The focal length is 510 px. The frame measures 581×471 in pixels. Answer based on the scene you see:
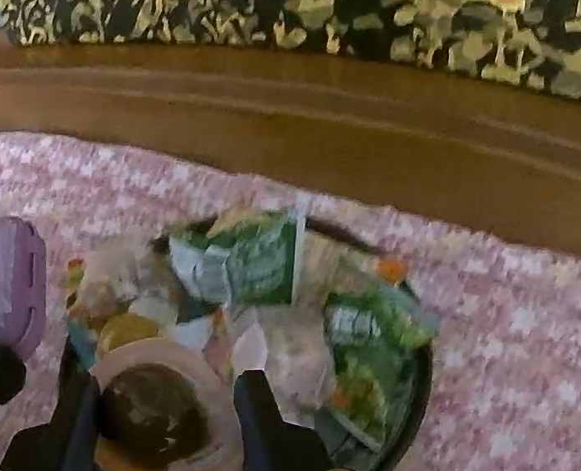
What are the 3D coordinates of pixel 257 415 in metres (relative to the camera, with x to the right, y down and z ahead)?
(-0.006, 0.037, 0.102)

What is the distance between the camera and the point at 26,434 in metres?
0.085

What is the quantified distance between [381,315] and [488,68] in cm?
14.2

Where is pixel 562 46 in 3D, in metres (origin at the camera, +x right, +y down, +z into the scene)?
(0.142, -0.092, 0.219)

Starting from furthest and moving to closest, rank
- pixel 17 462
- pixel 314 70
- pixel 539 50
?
pixel 314 70, pixel 539 50, pixel 17 462

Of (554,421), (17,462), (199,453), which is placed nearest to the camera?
(17,462)

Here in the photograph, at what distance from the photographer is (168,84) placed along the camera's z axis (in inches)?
11.47

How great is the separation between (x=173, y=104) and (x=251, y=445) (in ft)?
0.775

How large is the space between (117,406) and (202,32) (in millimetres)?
254

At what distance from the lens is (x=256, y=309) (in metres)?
0.197

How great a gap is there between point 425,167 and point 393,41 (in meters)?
0.069

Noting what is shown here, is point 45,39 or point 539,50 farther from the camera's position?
point 45,39

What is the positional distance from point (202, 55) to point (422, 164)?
150mm

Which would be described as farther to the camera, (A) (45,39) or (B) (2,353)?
(A) (45,39)

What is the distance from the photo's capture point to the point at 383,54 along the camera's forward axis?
265 mm

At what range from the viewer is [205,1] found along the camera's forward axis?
285 millimetres

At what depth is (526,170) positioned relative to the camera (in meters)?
0.227

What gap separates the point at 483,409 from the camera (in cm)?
21.4

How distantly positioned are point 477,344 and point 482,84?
13.1 cm

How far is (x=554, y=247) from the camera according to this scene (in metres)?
0.244

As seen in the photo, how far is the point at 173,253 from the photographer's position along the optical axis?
227 millimetres

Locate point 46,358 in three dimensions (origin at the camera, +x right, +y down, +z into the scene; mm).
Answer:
(-131, 68, 248)

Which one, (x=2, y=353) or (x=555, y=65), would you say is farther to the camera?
(x=555, y=65)
